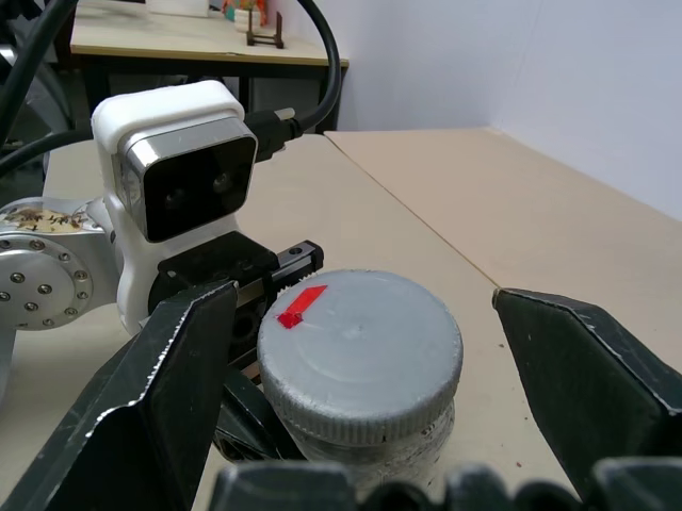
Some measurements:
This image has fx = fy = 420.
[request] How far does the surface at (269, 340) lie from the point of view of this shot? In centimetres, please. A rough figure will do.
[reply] about 10 centimetres
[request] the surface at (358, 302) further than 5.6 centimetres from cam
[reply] yes
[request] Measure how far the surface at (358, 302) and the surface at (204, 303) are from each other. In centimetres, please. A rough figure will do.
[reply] about 4 centimetres
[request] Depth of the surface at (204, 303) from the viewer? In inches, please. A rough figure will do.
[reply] about 3 inches
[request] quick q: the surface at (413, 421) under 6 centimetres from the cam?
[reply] no
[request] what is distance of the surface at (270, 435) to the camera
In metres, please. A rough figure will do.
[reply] about 0.11 metres
